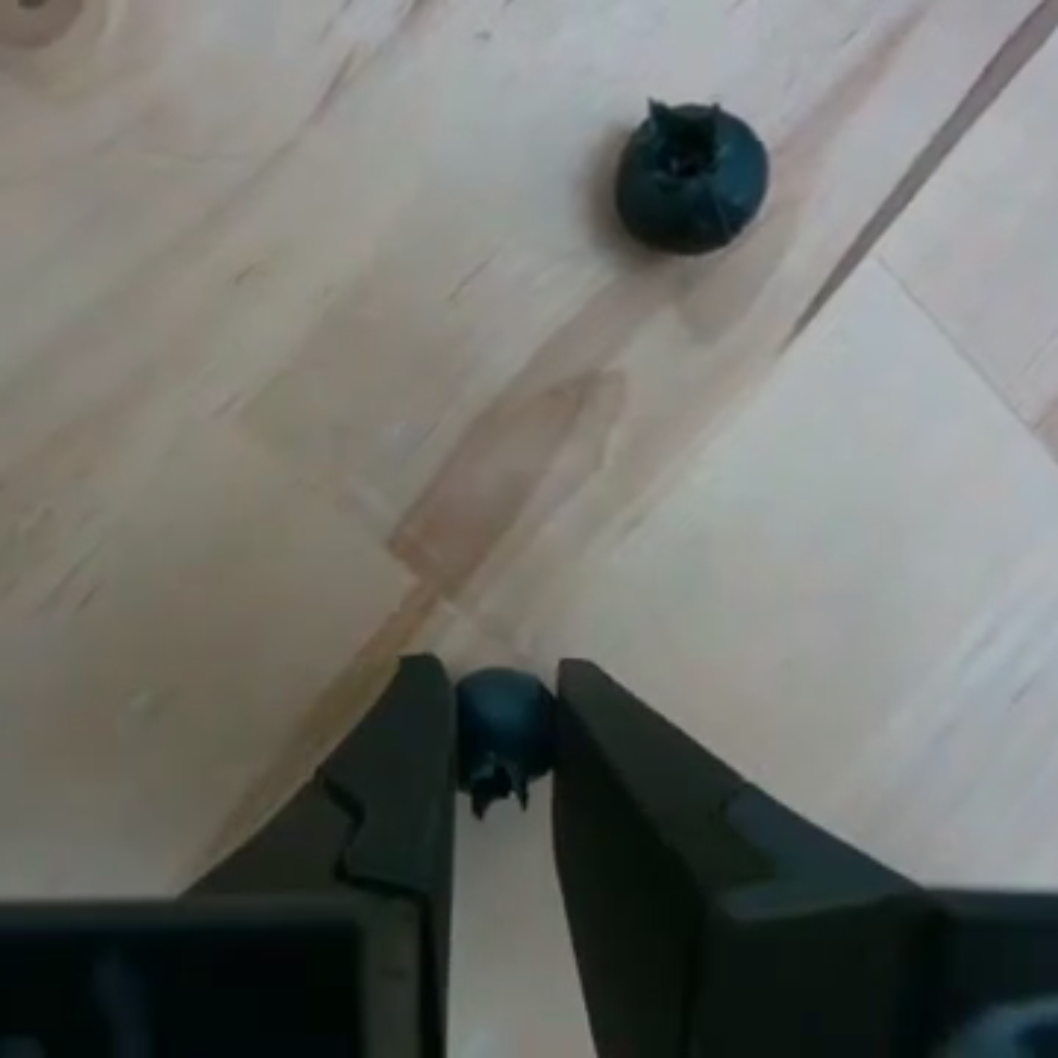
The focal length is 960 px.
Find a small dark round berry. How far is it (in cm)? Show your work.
Location: (697, 166)
Edges: (618, 167), (766, 192)
Size in the image = sqrt((766 - 618)^2 + (192 - 167)^2) = 150 px
Real size: about 1.8 cm
Distance from the camera = focal length * real size / size in the image = 960 * 1.8 / 150 = 11.5 cm
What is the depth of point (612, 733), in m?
0.09
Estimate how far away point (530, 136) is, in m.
0.11
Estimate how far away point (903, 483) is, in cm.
13.4
